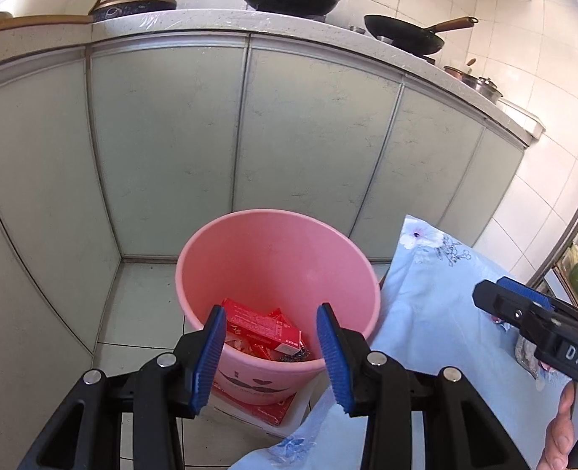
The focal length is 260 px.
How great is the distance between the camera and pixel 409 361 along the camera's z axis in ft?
0.731

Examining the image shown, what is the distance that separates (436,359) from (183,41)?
0.689 m

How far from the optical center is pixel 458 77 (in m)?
0.767

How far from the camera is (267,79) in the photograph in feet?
1.661

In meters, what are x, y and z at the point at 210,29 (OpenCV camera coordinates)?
(-0.154, -0.434, 0.400)

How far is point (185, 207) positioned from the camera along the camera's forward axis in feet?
2.245

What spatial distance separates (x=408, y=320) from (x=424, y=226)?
21.5 cm

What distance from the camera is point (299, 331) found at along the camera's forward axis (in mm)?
387

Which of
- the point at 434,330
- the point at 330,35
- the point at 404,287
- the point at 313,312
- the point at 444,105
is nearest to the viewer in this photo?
the point at 434,330

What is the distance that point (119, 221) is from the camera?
0.660 m

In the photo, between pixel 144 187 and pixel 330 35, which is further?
pixel 144 187

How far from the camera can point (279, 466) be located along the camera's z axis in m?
0.137

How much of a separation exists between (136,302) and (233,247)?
55.2cm

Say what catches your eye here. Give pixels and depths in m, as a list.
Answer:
- red medicine box (262, 326): 0.368 m
- flat red-and-white box (267, 411): 0.346 m
- pink bucket (275, 254): 0.392 m

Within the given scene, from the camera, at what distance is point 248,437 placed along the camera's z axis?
1.571 ft

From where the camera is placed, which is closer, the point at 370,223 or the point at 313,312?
the point at 313,312

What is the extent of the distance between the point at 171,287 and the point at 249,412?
53.0cm

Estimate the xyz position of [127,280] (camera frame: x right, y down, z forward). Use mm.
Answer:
(-533, 147, 734)
